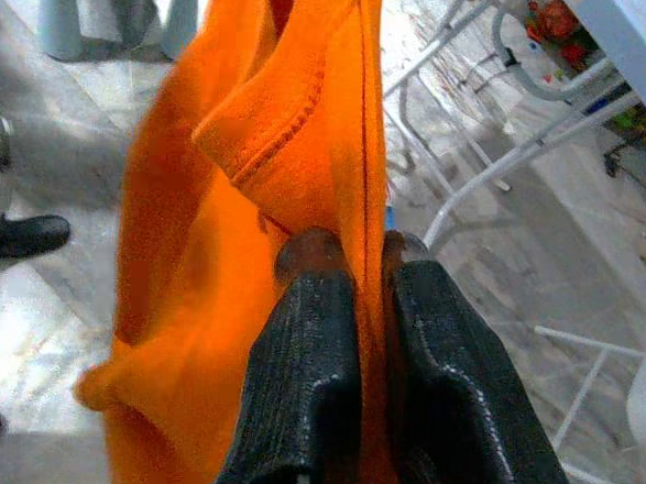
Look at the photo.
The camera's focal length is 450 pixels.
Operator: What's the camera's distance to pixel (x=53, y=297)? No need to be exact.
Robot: I'd say 31 in.
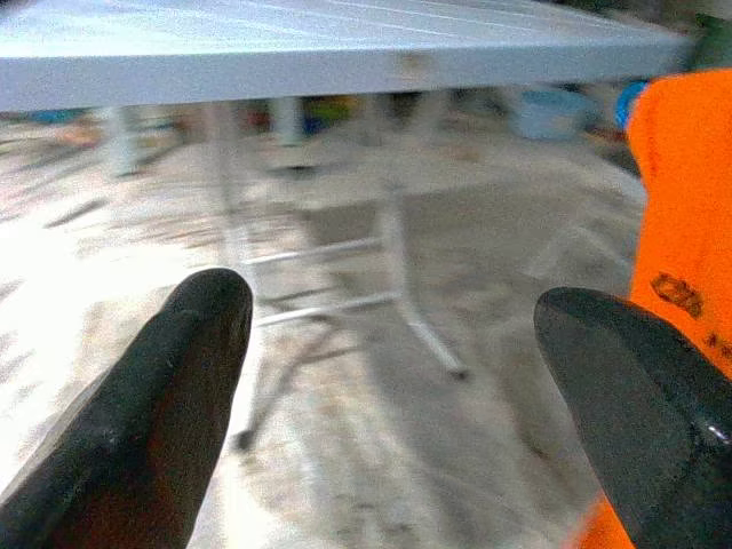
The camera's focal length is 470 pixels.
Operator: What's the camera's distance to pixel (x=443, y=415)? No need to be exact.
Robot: I'd say 37 in.
